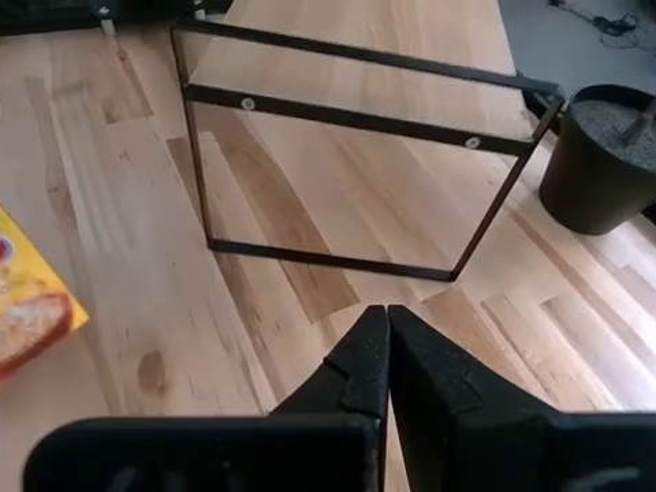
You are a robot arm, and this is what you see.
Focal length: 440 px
Tell me the distance between point x=600, y=189 and point x=271, y=208. Report lengths in millimeters. Return JSON.
Answer:
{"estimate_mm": 280}
Does point x=271, y=208 lie beyond 200mm of the camera? Return JSON.
Answer:
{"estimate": true}
distance camera point x=600, y=189
Report lengths in millimeters. Return JSON.
Answer:
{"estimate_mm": 360}
Measure point x=261, y=166 to point x=541, y=231, straight line. Report lengths in millimeters. Return JSON.
Answer:
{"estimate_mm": 271}
Compute the depth of point x=541, y=231 in camera coordinates. Report lengths in millimeters. Return JSON.
Answer:
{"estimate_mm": 408}
